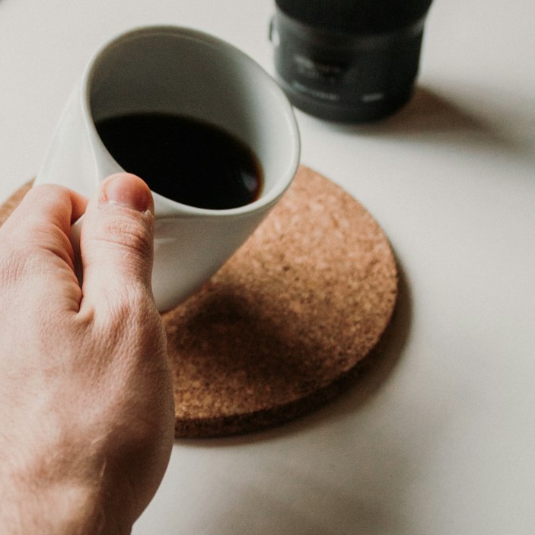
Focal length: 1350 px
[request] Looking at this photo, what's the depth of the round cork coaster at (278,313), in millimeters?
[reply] It's roughly 568 millimeters from the lens.
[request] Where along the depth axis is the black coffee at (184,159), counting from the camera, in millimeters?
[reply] Maybe 550 millimeters.
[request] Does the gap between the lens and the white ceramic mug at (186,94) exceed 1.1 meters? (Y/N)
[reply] N
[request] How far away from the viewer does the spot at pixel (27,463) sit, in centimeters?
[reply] Approximately 44.8 centimeters.
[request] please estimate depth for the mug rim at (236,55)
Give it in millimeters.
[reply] Estimated at 540 millimeters.
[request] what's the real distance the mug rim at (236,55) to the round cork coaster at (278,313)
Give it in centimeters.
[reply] They're about 10.9 centimeters apart.
